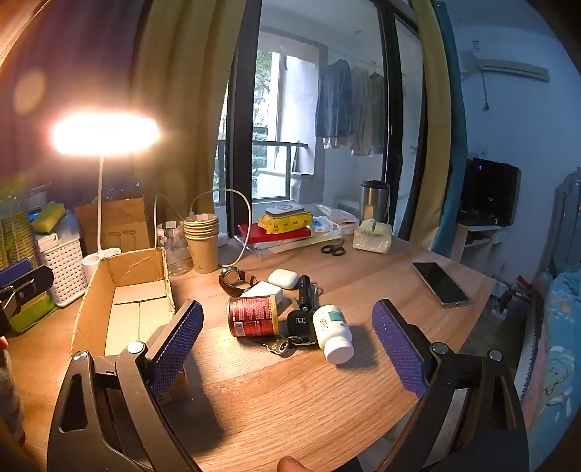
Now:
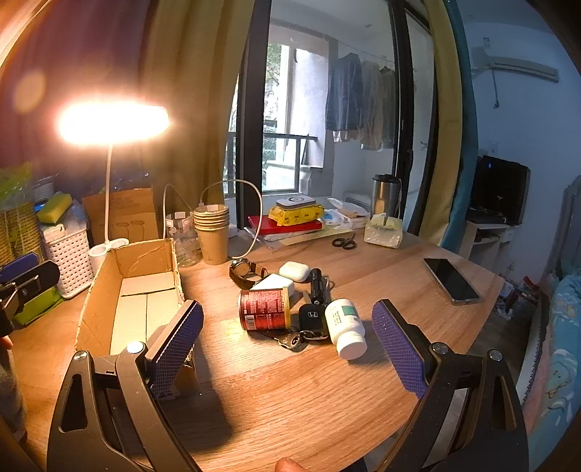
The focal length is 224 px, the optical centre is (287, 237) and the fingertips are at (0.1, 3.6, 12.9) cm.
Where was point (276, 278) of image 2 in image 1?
[265, 285]
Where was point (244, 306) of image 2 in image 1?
[233, 313]
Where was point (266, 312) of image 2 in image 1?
[254, 319]
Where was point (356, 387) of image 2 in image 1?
[343, 391]
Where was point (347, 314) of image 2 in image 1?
[333, 320]
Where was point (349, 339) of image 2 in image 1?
[336, 344]
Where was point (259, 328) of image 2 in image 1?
[248, 334]
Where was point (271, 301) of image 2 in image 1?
[259, 308]
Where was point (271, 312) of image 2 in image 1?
[259, 318]
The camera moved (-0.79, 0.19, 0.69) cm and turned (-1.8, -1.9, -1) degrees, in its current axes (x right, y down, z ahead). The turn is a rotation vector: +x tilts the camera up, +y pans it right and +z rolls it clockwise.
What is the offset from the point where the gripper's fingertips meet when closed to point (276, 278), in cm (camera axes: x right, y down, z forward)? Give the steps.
Match in image 1: (265, 285)
Lens distortion: small
With the camera's turn undone = (265, 285) rotated by (1.8, 1.9, 1) degrees = (272, 277)
Disparity in x = 272 - 276 = -4 px, too small to triangulate
Estimated depth ≈ 35.6 cm
Right of the camera = (x - centre x) * depth / focal length = (276 - 287) * 35.6 / 224 = -1.7 cm
Down from the camera = (y - centre y) * depth / focal length = (278 - 237) * 35.6 / 224 = 6.5 cm
From the fingertips = (right, down, depth) - fingertips = (-1.7, 6.5, 35.6) - (0.1, 3.6, 12.9) = (-1.8, 2.9, 22.7) cm
Between the fingers? no
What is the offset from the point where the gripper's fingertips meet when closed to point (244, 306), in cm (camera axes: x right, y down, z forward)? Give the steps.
Match in image 1: (233, 313)
Lens distortion: small
With the camera's turn undone = (233, 313) rotated by (1.8, 1.9, 1) degrees = (240, 304)
Disparity in x = 240 - 244 = -4 px, too small to triangulate
Estimated depth ≈ 25.6 cm
Right of the camera ≈ -5.1 cm
Down from the camera ≈ 8.2 cm
From the fingertips = (right, down, depth) - fingertips = (-5.1, 8.2, 25.6) - (0.1, 3.6, 12.9) = (-5.2, 4.6, 12.7) cm
Between the fingers? no
